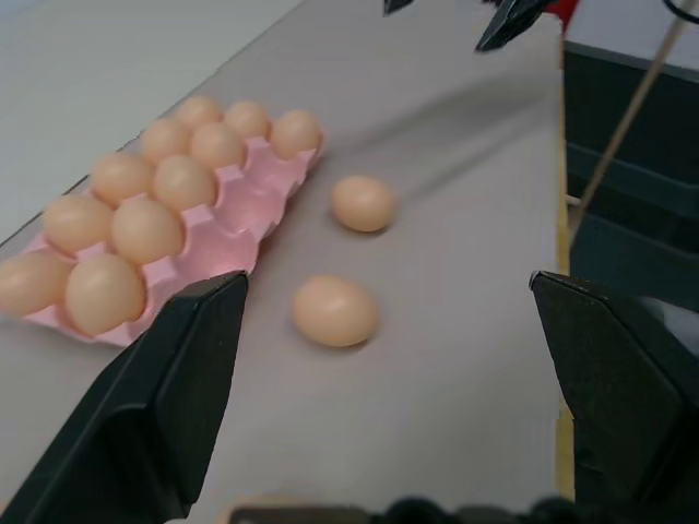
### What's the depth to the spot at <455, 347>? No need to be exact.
~238 millimeters

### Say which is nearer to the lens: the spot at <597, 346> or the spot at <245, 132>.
The spot at <597, 346>

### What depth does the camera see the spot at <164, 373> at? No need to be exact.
~61 millimeters

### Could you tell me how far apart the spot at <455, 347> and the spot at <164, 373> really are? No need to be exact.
~198 millimeters

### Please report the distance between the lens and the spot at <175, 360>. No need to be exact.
~64 millimeters

